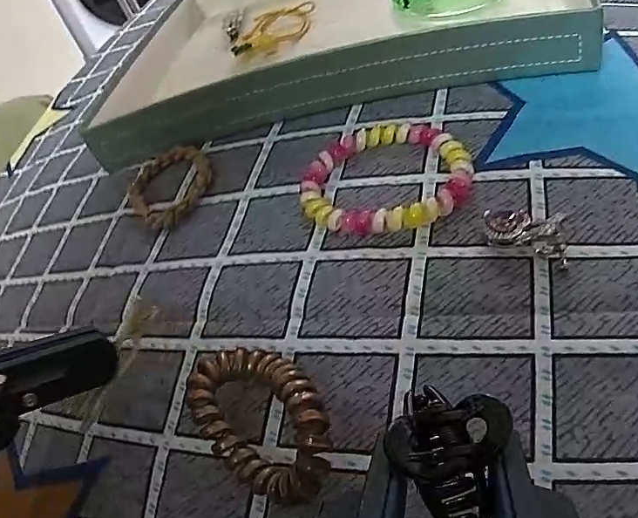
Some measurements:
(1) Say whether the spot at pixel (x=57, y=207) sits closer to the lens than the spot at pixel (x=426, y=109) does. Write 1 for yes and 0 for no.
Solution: 0
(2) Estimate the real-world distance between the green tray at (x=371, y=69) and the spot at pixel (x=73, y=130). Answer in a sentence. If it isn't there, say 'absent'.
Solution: It's about 10.7 inches.
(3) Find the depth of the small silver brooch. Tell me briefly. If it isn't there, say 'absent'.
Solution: Around 6.8 inches.
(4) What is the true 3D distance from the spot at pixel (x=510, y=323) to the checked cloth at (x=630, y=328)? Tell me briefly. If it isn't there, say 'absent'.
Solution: About 1.5 inches.
